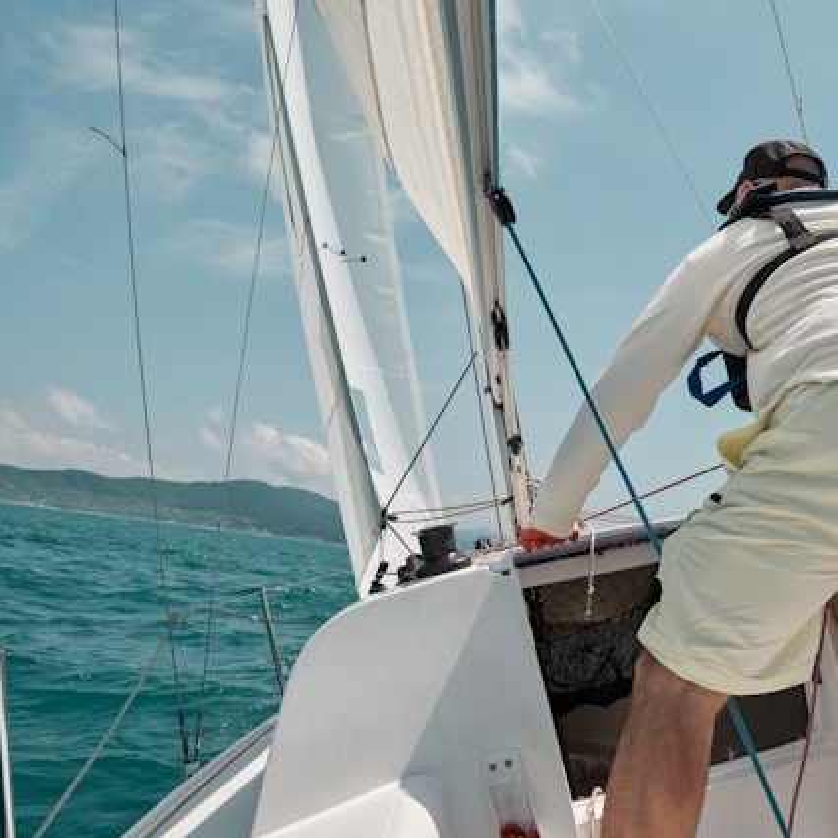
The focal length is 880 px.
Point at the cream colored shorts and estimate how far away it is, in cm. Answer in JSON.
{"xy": [833, 525], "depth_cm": 126.1}
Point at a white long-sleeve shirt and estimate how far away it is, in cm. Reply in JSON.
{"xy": [807, 327], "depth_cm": 133.5}
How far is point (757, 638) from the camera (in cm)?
128.4
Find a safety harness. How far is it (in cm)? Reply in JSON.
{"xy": [795, 248], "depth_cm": 142.3}
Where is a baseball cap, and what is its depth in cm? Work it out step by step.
Pixel: (773, 167)
Edges: (718, 203), (817, 153)
Apparent size = √((817 − 718)² + (203 − 153)²) = 111 px
Physical size ≈ 21.4 cm
Distance from the camera = focal length × physical size ÷ apparent size = 880 × 21.4 ÷ 111 = 169.7 cm
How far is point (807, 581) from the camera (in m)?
1.281
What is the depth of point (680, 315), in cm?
148.7
